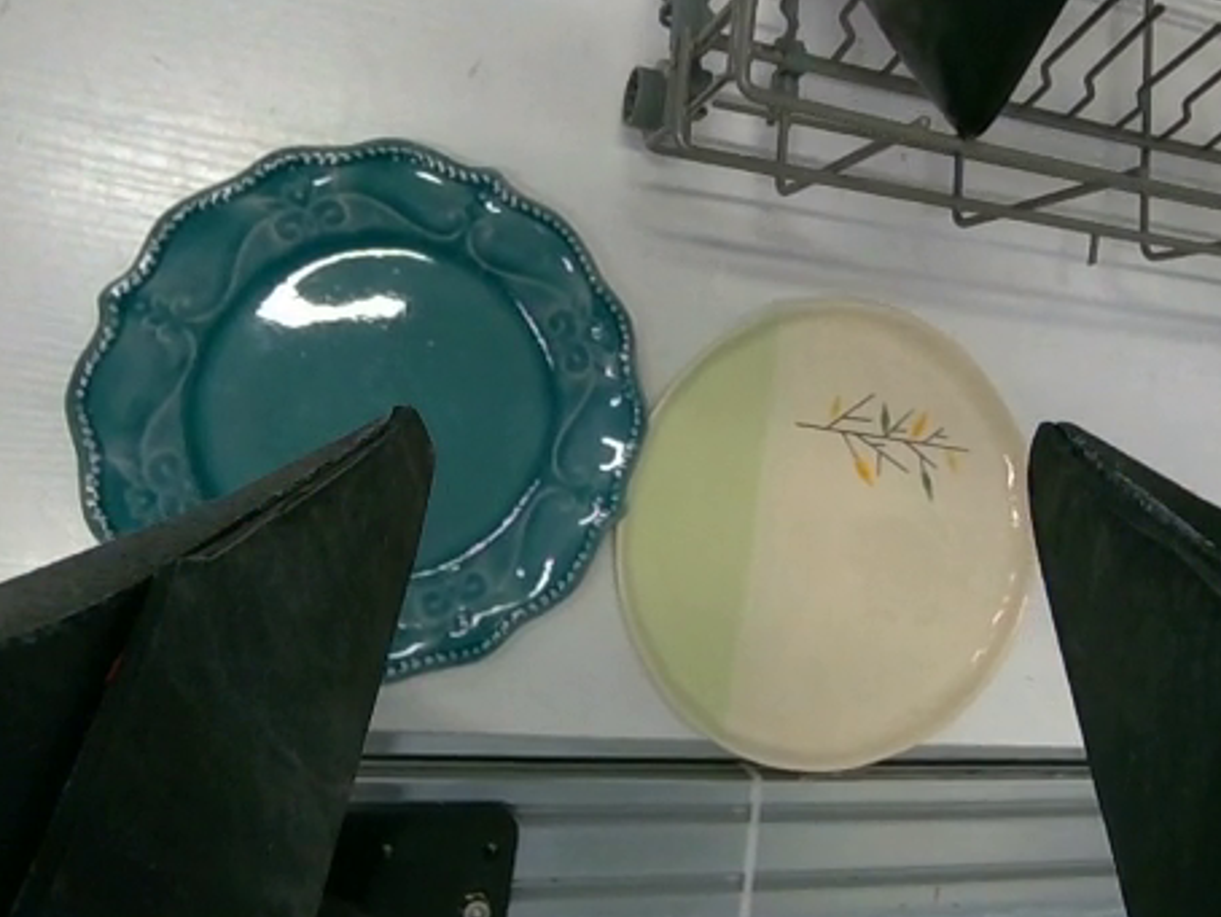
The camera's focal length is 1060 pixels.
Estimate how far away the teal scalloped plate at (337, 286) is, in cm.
39.2
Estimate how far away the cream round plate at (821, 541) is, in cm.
47.8
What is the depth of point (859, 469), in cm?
49.1
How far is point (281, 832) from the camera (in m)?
0.105
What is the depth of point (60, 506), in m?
0.378
